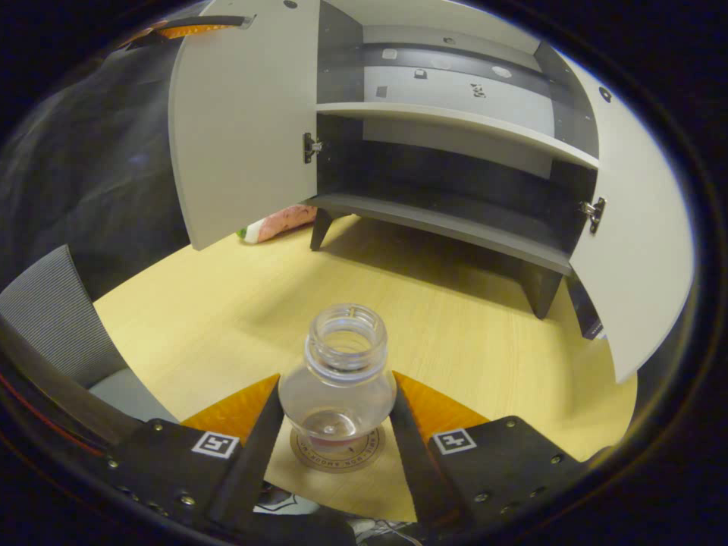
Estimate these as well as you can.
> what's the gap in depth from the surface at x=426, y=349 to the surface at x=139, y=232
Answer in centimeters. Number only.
14.9
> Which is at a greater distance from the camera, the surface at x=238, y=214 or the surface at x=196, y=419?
surface at x=238, y=214
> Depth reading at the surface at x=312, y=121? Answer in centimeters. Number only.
32.8
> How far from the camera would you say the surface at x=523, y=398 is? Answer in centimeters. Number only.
24.7
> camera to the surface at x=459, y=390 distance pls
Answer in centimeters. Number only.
26.4
